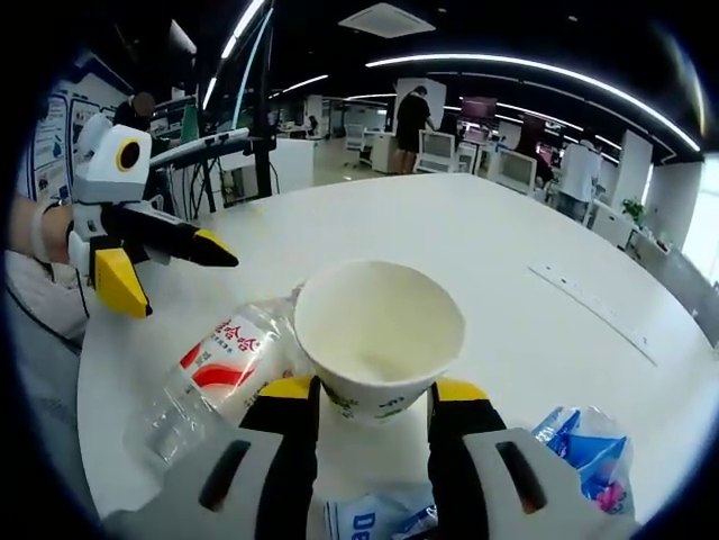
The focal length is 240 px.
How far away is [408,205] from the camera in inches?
17.46

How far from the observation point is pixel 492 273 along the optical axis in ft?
0.886

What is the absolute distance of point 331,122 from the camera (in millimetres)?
4819

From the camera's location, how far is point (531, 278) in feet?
0.886

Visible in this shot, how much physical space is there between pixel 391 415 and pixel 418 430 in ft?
0.138

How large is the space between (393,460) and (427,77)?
650.1 centimetres

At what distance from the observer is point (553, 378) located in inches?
5.72

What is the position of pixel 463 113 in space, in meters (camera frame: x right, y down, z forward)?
(1.317, -2.266, 2.613)

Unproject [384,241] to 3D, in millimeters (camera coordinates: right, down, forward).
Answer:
(19, -42, 314)

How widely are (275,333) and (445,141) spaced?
266.1cm

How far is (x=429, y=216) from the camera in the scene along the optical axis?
0.406 m

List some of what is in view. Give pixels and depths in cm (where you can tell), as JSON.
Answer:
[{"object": "smooth paper cup", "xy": [376, 332], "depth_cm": 11.4}, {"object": "blue packet", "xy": [584, 443]}, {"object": "bottle", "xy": [219, 377], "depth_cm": 8.5}]

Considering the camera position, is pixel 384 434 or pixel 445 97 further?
pixel 445 97

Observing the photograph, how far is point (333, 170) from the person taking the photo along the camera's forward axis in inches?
151.93

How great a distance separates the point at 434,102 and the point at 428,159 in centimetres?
366.2

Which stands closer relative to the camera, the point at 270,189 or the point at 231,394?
the point at 231,394

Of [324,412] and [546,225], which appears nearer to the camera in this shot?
[324,412]

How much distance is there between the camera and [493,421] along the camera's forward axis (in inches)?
2.54
